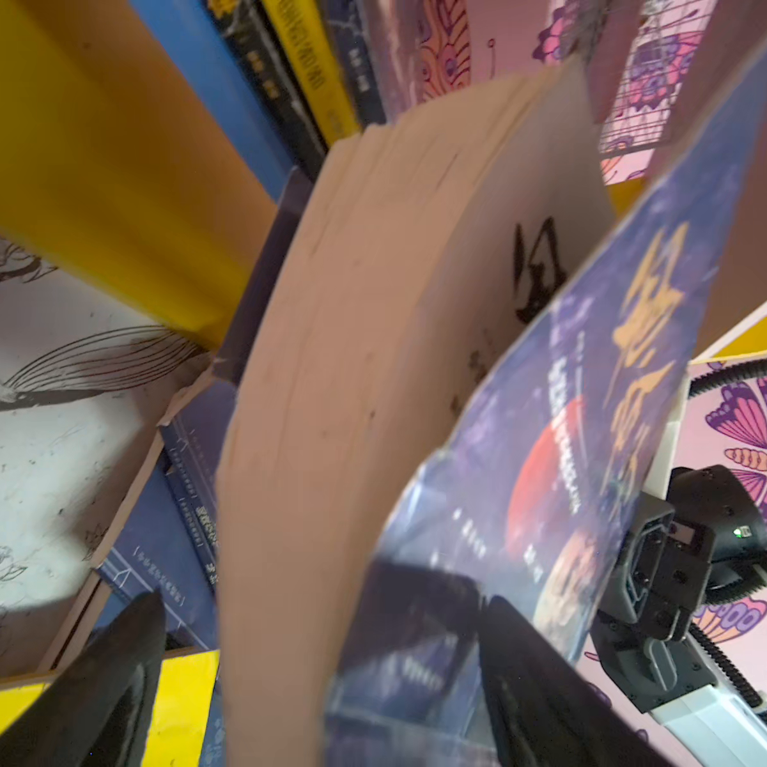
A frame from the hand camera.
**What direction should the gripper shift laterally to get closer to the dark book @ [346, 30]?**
Right.

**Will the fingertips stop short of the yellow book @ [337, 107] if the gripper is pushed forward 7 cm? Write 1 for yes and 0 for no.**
1

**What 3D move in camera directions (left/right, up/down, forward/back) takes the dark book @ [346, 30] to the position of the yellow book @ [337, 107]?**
Left: 0.2 cm; down: 1.5 cm; forward: 1.7 cm.

